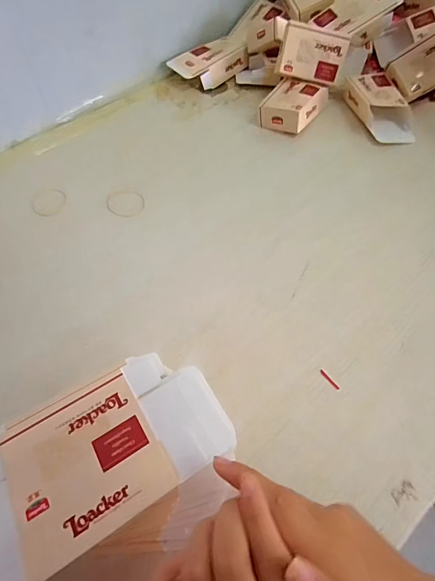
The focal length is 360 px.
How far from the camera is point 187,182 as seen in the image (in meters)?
0.51

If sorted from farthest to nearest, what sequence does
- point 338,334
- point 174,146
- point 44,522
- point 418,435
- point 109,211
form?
1. point 174,146
2. point 109,211
3. point 338,334
4. point 418,435
5. point 44,522

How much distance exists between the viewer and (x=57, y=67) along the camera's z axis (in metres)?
0.54

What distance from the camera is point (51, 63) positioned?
53.7cm

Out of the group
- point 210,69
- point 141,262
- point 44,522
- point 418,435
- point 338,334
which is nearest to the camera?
point 44,522

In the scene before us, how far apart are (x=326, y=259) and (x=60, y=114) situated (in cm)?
48.5

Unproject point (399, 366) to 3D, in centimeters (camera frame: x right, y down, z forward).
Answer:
(18.4, 7.7, 36.1)

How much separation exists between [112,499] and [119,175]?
16.12 inches

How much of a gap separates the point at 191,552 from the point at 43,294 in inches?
12.82

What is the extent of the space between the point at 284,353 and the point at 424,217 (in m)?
0.28

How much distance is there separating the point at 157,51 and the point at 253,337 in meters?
0.54

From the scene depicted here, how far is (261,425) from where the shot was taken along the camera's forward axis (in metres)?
0.33

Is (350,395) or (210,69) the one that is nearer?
(350,395)

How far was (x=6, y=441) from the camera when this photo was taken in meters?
0.26

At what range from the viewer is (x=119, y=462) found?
0.25 m

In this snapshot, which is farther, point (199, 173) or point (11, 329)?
point (199, 173)

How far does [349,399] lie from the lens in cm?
34.3

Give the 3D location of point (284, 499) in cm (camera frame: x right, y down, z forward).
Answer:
(3.6, 11.1, 19.0)

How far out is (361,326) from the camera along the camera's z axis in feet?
1.26

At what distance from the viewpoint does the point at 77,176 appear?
0.51 metres

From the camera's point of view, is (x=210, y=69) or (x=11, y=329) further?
(x=210, y=69)

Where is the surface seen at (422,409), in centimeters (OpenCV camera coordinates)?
(19.5, 11.3, 33.8)

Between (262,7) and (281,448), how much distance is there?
2.531 ft
